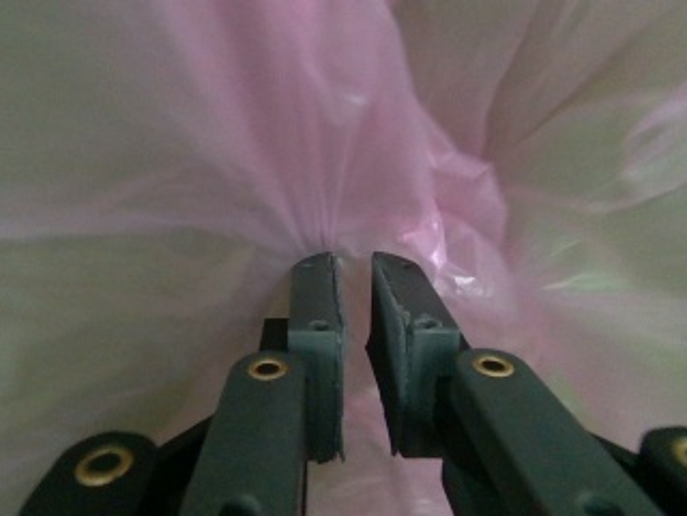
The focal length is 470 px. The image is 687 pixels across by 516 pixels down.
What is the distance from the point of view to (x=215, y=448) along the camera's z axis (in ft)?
0.17

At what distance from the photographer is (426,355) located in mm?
77

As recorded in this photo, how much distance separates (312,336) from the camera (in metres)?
0.08

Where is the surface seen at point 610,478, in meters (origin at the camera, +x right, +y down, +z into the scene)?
(0.028, 0.023, 0.051)

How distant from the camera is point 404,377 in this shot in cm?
7.8

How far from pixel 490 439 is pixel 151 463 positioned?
0.135 feet

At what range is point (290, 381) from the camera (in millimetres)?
66

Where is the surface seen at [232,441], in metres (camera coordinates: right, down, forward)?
(-0.013, 0.022, 0.054)

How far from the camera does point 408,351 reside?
0.252 feet

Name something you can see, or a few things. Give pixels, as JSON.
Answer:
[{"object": "pink bag", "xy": [183, 138]}]

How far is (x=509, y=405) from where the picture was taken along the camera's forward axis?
0.203 feet

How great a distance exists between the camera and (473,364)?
0.07 m
